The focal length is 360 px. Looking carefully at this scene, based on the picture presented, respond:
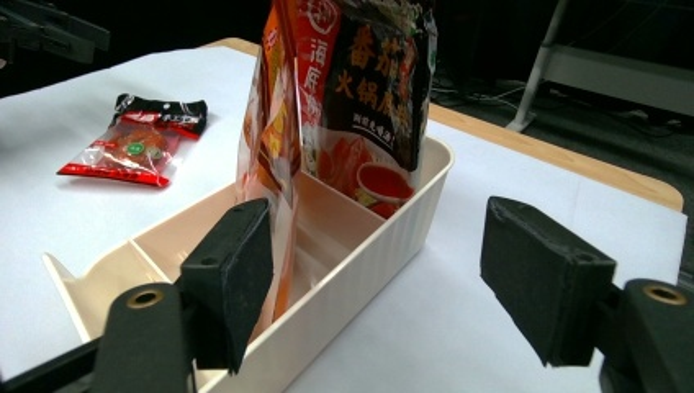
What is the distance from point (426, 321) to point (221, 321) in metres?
0.214

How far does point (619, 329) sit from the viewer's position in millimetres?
61

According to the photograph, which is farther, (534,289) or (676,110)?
(676,110)

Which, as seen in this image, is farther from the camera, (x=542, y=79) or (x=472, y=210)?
(x=542, y=79)

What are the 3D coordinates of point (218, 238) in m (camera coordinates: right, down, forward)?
(-0.028, 0.009, 0.077)

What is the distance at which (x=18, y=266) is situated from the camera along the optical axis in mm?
289

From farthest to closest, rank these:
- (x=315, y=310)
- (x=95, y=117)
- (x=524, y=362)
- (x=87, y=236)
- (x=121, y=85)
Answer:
(x=121, y=85)
(x=95, y=117)
(x=87, y=236)
(x=524, y=362)
(x=315, y=310)

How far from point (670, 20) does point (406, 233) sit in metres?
1.932

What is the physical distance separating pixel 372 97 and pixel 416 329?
16.2 cm

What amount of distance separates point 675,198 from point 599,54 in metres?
1.346

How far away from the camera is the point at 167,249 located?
26.2 centimetres

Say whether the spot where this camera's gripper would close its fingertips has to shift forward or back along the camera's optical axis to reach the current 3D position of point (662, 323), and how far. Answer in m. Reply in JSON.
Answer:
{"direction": "back", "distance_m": 0.057}

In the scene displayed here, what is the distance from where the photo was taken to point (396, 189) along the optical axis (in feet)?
0.759

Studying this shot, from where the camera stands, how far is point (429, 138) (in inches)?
10.40

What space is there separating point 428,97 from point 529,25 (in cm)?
200.5

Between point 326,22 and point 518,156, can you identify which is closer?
point 326,22

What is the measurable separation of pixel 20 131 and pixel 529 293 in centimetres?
57.8

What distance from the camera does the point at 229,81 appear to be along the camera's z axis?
1.809 ft

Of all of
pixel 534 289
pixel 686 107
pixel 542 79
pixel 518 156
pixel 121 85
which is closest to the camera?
pixel 534 289

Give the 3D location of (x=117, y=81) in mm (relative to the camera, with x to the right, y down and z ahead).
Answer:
(-356, -179, 548)

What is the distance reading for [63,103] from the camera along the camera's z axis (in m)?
0.489

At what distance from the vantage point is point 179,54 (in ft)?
2.071

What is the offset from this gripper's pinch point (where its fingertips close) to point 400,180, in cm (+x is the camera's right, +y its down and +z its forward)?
(2.5, -1.6, 11.4)

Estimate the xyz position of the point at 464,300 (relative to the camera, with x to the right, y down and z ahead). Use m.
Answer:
(0.088, 0.078, 0.267)

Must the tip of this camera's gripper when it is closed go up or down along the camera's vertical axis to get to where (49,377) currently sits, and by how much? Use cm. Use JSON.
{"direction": "down", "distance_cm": 2.2}

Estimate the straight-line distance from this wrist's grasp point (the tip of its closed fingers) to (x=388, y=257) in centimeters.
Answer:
12.7

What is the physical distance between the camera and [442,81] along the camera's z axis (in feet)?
6.816
